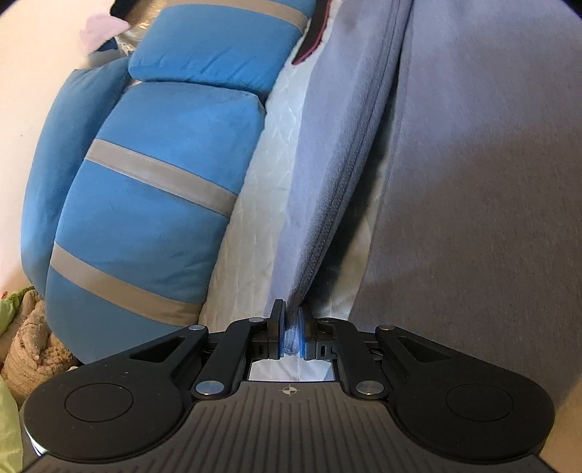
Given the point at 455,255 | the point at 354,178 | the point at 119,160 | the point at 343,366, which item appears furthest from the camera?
the point at 119,160

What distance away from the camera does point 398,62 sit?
0.138 meters

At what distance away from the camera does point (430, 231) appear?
103mm

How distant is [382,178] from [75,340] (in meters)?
0.541

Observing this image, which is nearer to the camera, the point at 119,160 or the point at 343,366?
the point at 343,366

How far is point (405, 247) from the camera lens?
0.117 meters

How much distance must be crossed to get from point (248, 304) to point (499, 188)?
266 mm

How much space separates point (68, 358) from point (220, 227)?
44.0 centimetres

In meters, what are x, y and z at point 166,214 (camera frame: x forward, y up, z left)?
(0.390, 0.049, 0.190)

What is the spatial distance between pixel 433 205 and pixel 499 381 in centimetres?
7.7

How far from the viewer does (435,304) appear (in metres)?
0.093

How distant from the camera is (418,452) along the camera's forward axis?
0.116 feet

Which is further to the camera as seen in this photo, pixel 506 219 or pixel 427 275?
pixel 427 275

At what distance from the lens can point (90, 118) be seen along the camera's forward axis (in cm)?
42.2

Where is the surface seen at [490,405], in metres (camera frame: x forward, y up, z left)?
(0.042, -0.038, -0.048)

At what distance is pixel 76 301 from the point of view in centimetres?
36.0

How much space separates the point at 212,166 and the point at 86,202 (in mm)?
241

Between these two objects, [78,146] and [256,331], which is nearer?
[256,331]

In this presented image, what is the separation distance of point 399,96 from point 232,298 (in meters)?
0.295

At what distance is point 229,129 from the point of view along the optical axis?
1.317 feet

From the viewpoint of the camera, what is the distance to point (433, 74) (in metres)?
0.110

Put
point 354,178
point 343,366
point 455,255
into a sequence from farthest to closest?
point 354,178, point 455,255, point 343,366

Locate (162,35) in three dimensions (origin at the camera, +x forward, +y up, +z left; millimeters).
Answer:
(370, 415, 249)
